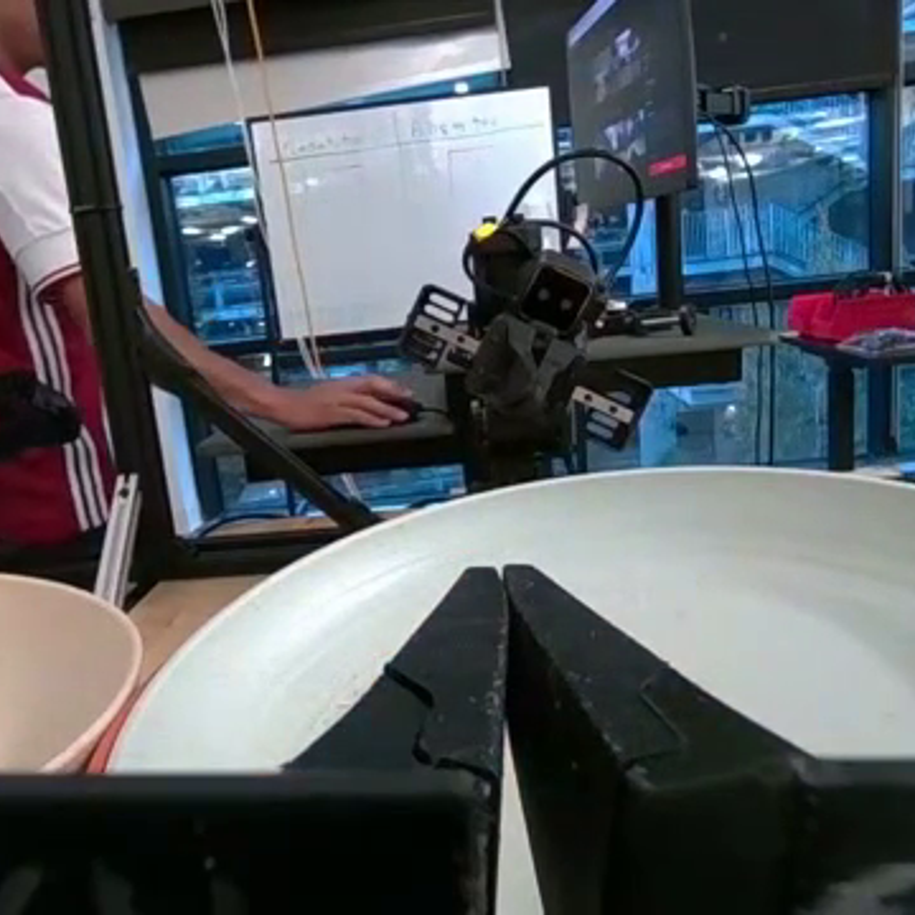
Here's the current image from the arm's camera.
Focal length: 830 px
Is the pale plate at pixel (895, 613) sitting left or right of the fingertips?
Right
